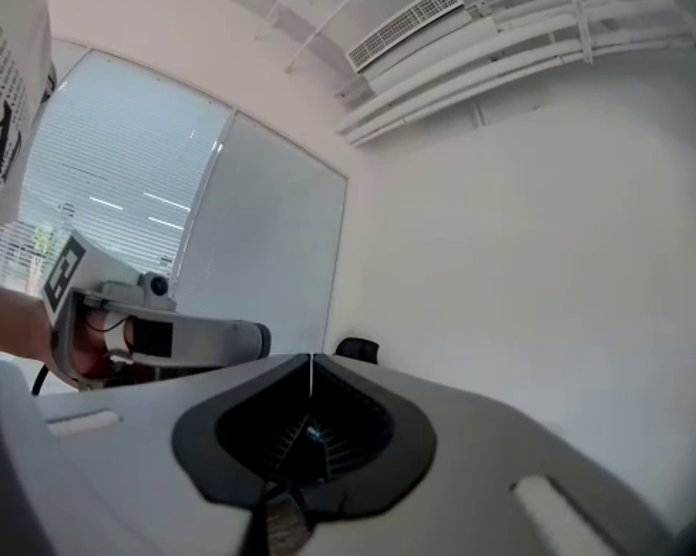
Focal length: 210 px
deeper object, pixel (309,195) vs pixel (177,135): pixel (309,195)
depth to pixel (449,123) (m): 1.58
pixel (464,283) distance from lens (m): 1.42
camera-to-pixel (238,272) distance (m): 1.21
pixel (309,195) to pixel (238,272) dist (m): 0.83
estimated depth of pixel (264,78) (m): 1.22
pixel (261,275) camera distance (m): 1.32
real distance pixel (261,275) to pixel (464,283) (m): 1.36
